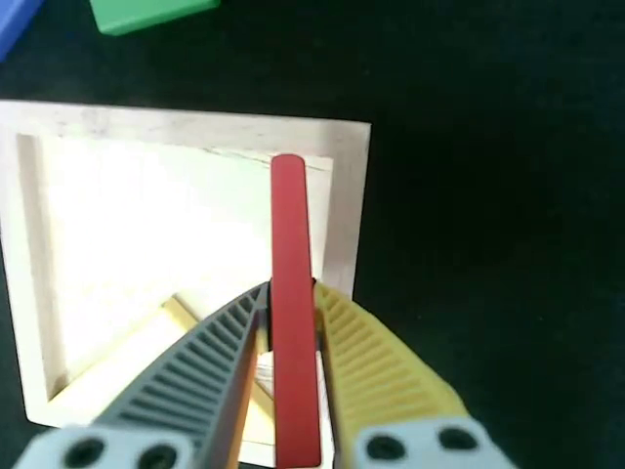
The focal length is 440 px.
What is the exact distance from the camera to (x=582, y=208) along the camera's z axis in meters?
0.126

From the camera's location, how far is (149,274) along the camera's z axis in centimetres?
15.5

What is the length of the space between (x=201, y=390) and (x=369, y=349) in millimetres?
37

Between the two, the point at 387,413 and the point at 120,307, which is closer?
the point at 387,413

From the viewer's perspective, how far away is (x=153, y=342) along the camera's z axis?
0.153 meters

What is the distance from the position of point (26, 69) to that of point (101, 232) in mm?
56

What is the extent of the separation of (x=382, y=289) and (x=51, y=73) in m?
0.125

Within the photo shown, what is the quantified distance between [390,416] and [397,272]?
0.065m

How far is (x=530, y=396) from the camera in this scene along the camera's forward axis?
0.144 meters

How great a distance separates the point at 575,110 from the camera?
4.70 inches

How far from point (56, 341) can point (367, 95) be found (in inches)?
5.70

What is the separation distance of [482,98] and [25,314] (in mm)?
169

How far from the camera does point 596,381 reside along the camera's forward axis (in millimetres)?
139

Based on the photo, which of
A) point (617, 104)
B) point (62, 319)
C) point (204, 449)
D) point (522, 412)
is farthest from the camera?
point (62, 319)

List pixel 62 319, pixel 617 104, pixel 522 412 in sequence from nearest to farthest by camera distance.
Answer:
pixel 617 104
pixel 522 412
pixel 62 319

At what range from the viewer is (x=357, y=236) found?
0.135 metres

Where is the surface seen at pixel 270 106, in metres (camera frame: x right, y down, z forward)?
(-0.009, -0.036, 0.133)

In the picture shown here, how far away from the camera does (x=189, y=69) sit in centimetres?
13.4

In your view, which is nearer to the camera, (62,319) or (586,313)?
(586,313)

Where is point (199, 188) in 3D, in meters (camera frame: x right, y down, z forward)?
(-0.033, -0.013, 0.143)

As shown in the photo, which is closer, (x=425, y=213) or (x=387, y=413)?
(x=387, y=413)

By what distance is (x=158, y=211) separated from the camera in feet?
0.486

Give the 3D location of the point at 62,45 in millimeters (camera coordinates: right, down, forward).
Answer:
(-74, -57, 138)
